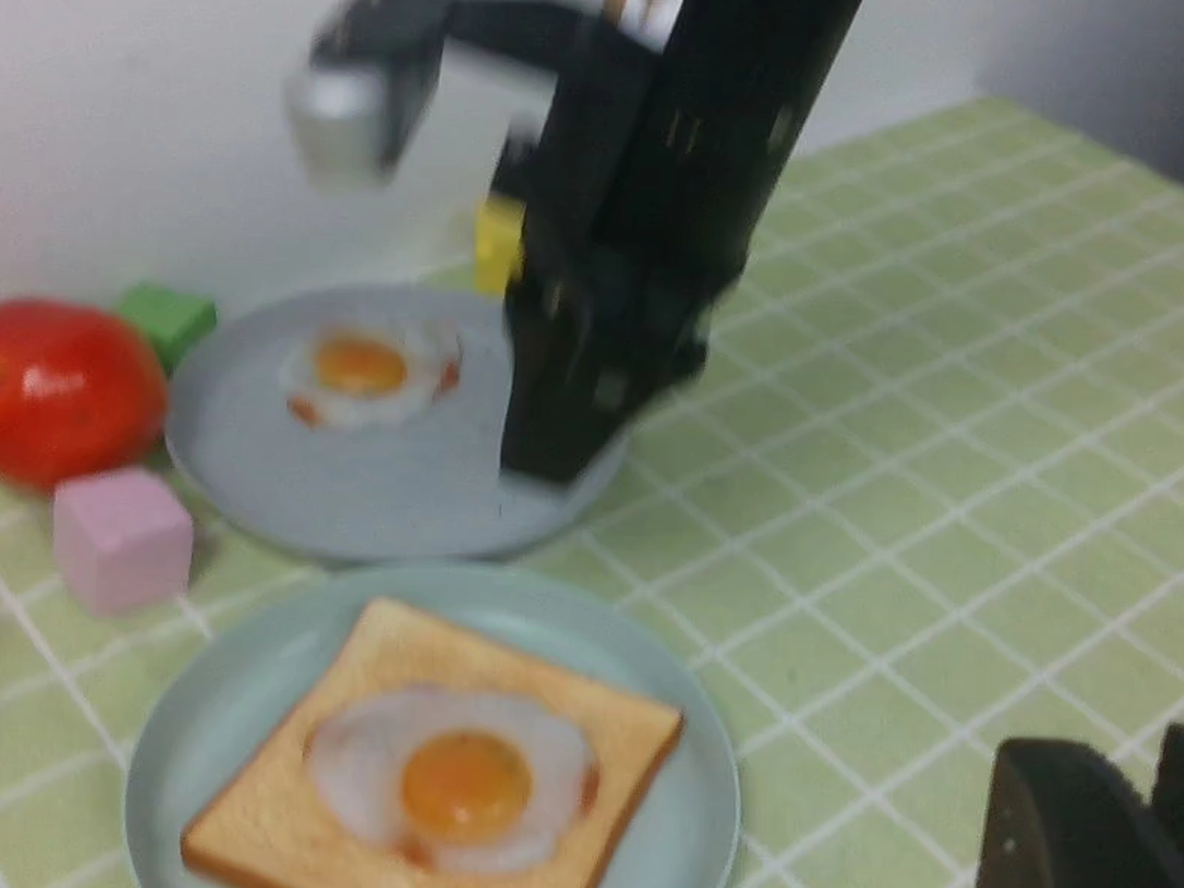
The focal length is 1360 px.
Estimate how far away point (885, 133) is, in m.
1.003
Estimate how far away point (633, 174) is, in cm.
33.3
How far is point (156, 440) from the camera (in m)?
0.587
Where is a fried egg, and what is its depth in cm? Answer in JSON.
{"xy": [450, 772], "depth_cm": 42.4}
